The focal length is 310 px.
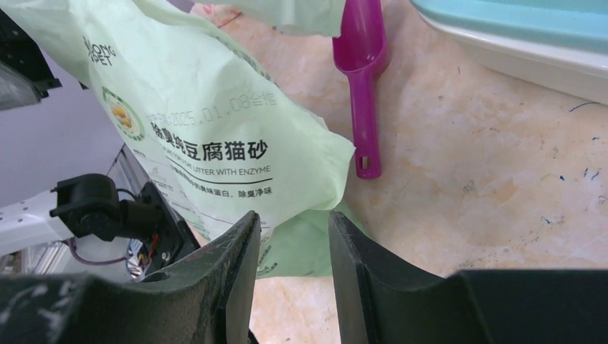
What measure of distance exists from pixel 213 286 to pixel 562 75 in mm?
246

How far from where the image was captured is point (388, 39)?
1.182 ft

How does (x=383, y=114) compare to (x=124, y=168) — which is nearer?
(x=383, y=114)

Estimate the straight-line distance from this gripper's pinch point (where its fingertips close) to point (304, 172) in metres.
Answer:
0.047

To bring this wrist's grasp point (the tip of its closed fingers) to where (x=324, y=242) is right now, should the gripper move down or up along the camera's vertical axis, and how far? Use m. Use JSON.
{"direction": "down", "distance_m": 0.040}

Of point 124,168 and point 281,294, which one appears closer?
point 281,294

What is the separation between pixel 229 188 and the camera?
0.190 meters

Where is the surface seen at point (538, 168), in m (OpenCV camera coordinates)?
(0.181, -0.004, 0.238)

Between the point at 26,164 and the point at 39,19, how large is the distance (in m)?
0.616

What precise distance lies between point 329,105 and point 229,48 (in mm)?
245

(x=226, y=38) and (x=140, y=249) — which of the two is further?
(x=140, y=249)

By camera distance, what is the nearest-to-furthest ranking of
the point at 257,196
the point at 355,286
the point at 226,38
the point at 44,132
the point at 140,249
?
the point at 355,286
the point at 226,38
the point at 257,196
the point at 140,249
the point at 44,132

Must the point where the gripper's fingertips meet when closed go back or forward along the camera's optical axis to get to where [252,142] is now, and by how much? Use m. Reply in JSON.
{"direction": "forward", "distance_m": 0.026}

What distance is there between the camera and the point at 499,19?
0.182 m

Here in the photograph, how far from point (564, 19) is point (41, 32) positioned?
0.326 meters

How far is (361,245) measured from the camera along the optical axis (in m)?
0.099

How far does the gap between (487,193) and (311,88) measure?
0.824ft

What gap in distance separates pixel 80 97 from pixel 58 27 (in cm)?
54.8

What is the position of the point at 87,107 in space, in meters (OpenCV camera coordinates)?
(-0.477, -0.146, 0.674)

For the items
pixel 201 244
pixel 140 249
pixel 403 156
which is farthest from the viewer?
pixel 140 249

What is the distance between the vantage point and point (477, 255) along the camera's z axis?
0.808 ft

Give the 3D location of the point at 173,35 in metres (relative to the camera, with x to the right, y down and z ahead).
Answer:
(-0.067, -0.071, 0.157)

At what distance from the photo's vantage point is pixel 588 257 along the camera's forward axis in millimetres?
207

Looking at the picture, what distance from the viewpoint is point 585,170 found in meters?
0.220

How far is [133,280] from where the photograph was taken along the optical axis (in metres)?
0.547

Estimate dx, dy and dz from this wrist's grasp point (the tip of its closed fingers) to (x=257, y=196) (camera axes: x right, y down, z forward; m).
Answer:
(-0.025, -0.006, 0.045)

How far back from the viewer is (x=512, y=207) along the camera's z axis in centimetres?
24.1
